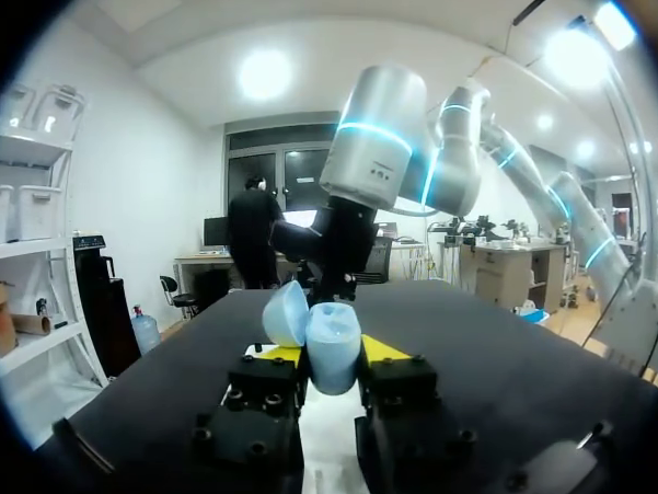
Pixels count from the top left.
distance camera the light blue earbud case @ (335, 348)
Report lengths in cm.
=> around 9.2 centimeters
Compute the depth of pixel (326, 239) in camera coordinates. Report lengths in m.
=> around 0.250 meters
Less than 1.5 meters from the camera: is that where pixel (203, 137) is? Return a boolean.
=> false
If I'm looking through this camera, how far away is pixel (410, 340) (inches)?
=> around 12.5 inches
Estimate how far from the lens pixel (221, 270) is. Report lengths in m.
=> around 2.455 meters
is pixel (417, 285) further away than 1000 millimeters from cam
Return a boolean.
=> false
